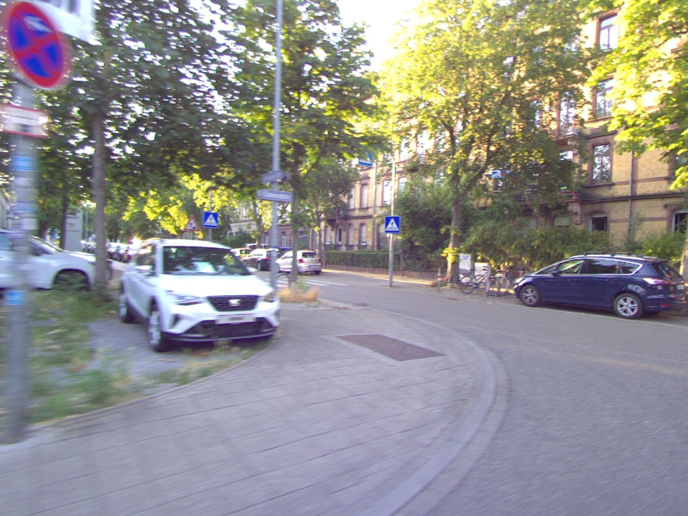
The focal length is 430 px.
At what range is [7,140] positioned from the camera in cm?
326

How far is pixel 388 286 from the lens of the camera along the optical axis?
60.6 feet

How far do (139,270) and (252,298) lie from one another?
1.79 m

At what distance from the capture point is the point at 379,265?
2784 centimetres

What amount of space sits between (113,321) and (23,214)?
5.03 metres

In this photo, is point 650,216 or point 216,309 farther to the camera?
point 650,216

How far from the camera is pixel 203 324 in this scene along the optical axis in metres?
5.87

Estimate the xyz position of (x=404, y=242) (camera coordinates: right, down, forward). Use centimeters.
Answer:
(366, -88, 2578)

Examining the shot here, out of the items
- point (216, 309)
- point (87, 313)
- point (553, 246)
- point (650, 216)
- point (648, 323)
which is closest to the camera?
point (216, 309)

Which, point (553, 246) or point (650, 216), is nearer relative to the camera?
point (553, 246)

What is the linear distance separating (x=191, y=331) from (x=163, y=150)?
6165 millimetres

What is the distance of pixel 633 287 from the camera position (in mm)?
11136

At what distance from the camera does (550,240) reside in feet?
59.5

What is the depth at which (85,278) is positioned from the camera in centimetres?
1097

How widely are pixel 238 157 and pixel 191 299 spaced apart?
4.66 meters

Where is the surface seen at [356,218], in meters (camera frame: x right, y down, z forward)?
(1.22, -3.60, 41.67)

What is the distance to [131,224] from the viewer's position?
76.9 m

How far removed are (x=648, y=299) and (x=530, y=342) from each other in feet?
18.9

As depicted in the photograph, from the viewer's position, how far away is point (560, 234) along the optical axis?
18.1 meters

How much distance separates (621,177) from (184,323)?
956 inches

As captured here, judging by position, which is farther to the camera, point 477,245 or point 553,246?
point 477,245

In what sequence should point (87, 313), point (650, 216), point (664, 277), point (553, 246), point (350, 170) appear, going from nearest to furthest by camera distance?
1. point (87, 313)
2. point (664, 277)
3. point (553, 246)
4. point (650, 216)
5. point (350, 170)

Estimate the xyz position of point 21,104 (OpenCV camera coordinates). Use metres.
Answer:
(-2.40, -1.10, 3.35)
